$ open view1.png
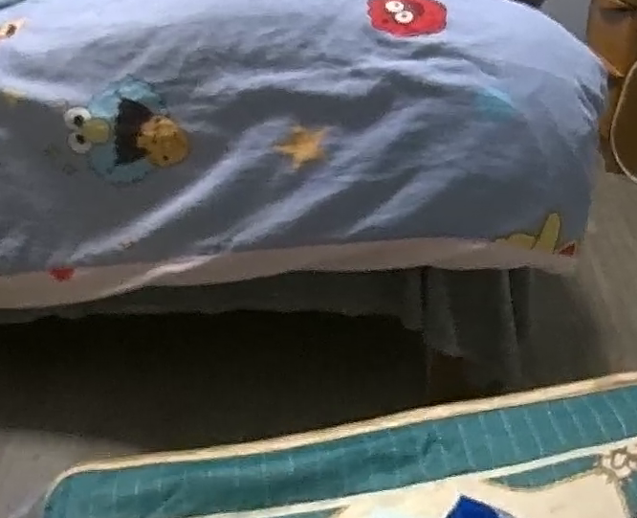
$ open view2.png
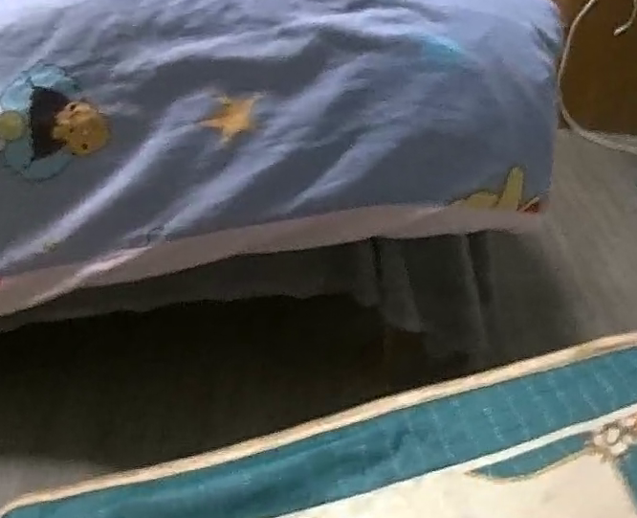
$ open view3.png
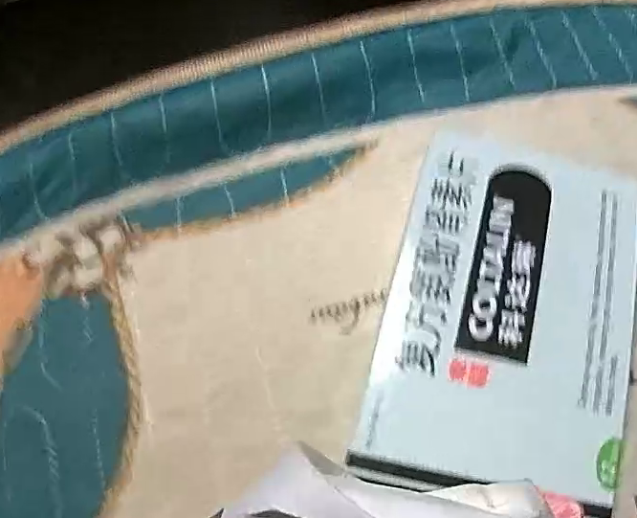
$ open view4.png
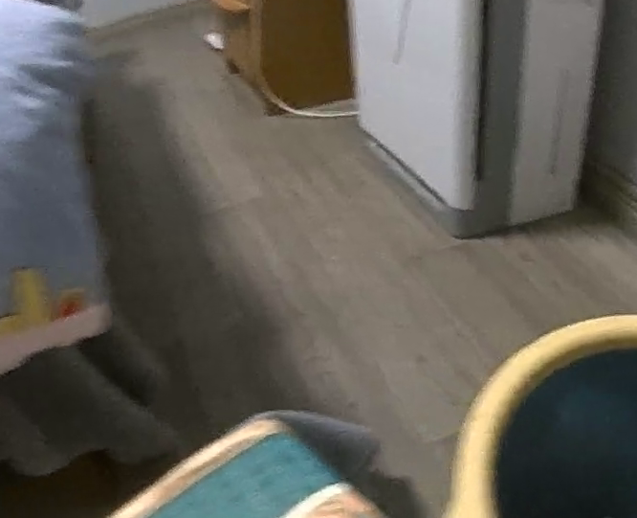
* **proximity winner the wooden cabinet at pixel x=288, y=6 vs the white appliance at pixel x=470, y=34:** the white appliance
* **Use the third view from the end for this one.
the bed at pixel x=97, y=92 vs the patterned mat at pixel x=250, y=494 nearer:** the patterned mat
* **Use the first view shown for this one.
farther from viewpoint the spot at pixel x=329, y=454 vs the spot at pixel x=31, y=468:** the spot at pixel x=31, y=468
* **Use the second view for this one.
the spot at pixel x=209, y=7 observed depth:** 0.492 metres
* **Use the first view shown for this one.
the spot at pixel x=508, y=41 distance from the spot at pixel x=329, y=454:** 0.402 metres
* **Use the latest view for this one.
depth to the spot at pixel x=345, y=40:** 1.273 metres
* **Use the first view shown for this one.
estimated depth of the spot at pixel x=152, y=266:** 0.619 metres
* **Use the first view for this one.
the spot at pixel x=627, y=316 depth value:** 0.895 metres
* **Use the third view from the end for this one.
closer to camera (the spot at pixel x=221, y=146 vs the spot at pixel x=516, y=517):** the spot at pixel x=516, y=517
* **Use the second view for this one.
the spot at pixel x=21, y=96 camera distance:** 0.517 metres
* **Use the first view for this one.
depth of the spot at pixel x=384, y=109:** 0.526 metres
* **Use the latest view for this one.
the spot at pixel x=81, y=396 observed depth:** 0.470 metres
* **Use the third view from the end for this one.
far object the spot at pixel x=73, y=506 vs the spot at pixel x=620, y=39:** the spot at pixel x=620, y=39
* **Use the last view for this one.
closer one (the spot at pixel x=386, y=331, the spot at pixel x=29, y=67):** the spot at pixel x=29, y=67
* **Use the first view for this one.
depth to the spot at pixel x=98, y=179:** 0.622 metres
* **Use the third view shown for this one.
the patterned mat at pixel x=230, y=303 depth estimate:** 0.186 metres
